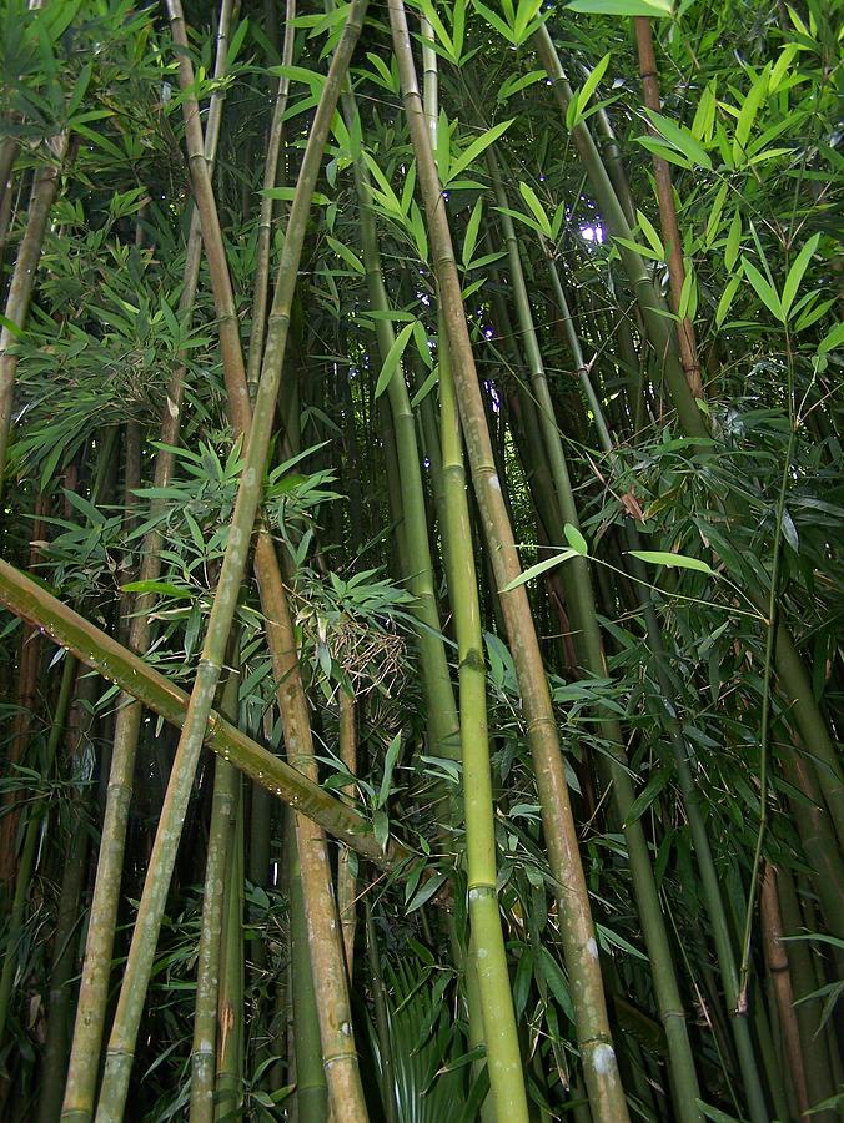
What depth would a depth sensor at the camera report for the yellow-green bamboo cane near (x=131, y=708)?
[A] 4.46m
[B] 1.75m
[C] 2.79m
[A]
Camera-to-shaded bamboo stalk near (x=412, y=499) range?
[A] 9.76m
[B] 4.60m
[B]
I'd like to know the distance between the yellow-green bamboo cane near (x=131, y=708) and the shaded bamboo stalk near (x=412, y=499).
[A] 1.04m
[B] 0.59m
[A]
How far does the spot at pixel (x=251, y=666) lie from the point of view of this shot?
[A] 9.84m
[B] 5.03m
[B]
How far off is the spot at pixel (x=779, y=891) from the spot at pixel (x=669, y=505)?
[A] 2.51m
[B] 1.25m
[B]
Let me know the depth of the spot at pixel (x=779, y=846).
[A] 3.09m
[B] 4.62m
[B]
Depth to the spot at pixel (x=669, y=505), please.
[A] 4.62m
[B] 2.38m
[A]
Let me know the depth of the spot at pixel (x=779, y=891).
[A] 6.66m
[B] 4.72m
[C] 3.35m
[D] 9.39m
[B]
